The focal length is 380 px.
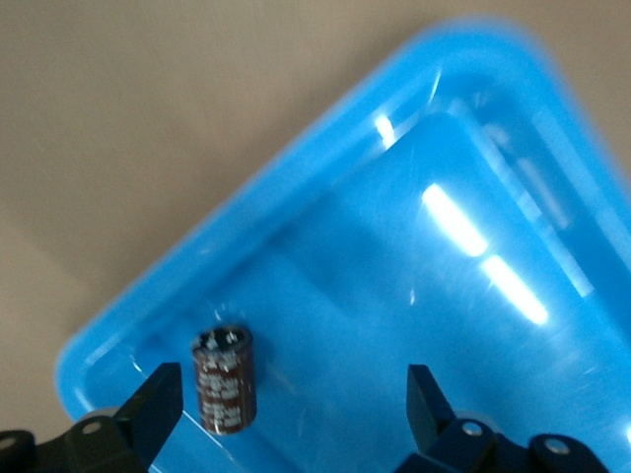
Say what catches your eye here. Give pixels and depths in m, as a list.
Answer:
- electrolytic capacitor [224, 378]: 0.174 m

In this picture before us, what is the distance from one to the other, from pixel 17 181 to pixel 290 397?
0.590 feet

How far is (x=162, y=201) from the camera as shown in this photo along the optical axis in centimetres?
18.8

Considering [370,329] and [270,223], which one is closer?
[270,223]

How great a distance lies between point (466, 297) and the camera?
19.2cm

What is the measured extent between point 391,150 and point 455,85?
0.038 metres

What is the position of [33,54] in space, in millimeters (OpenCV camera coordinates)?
(-130, -85, 173)

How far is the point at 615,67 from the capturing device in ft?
0.540

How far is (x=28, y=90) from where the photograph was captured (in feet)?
0.580

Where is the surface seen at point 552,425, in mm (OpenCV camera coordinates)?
(130, 103, 210)

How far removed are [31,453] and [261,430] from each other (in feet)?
0.455

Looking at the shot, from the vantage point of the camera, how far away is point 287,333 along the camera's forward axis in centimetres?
20.1

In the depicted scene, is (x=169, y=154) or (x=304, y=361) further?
(x=304, y=361)

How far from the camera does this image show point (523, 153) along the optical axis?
15.9 centimetres

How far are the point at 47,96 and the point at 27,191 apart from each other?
0.161 ft

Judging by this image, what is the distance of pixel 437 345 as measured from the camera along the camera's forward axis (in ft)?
0.656

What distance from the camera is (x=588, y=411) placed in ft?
0.678

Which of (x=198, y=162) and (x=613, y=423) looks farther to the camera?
(x=613, y=423)
